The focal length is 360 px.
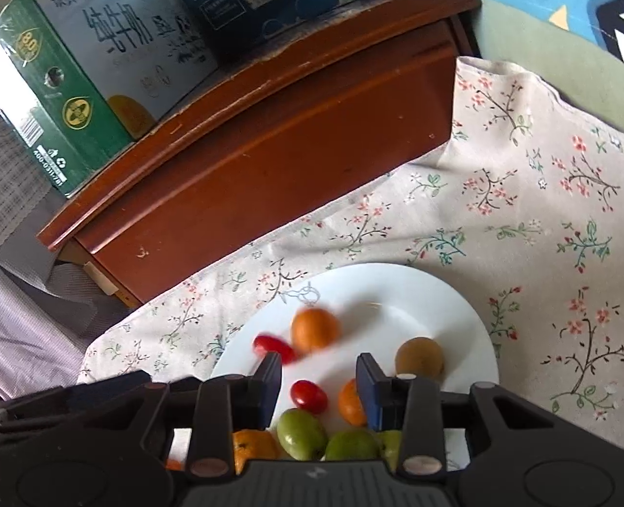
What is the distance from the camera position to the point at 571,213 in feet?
0.683

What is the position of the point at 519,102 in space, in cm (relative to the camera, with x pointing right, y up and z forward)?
(15.9, 12.0, 22.9)

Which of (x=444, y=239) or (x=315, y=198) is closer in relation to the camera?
(x=444, y=239)

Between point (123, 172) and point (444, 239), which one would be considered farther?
point (123, 172)

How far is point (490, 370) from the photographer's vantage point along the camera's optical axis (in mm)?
167

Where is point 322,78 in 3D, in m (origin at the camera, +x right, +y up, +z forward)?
(0.008, 0.144, 0.272)

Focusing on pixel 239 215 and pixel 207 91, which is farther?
pixel 239 215

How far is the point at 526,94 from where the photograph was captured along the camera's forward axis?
22.0cm

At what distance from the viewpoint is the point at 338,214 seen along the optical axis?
0.349m

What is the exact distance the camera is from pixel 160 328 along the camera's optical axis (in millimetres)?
372

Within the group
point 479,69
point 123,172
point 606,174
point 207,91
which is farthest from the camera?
point 123,172

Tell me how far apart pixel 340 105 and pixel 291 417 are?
0.243 metres

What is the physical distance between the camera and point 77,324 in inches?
20.48

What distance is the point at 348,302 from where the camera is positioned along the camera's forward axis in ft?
0.848

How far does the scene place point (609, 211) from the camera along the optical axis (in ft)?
0.560

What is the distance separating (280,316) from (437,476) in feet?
0.761

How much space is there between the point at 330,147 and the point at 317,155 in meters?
0.014

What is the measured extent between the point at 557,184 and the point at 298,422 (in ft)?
0.785

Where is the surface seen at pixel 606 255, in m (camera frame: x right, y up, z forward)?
(0.190, 0.002, 0.176)

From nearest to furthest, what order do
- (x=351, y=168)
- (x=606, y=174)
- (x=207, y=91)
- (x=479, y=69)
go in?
(x=606, y=174), (x=479, y=69), (x=207, y=91), (x=351, y=168)

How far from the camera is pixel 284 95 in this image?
278mm

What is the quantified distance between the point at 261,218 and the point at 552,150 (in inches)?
10.53

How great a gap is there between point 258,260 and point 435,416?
28.7 cm
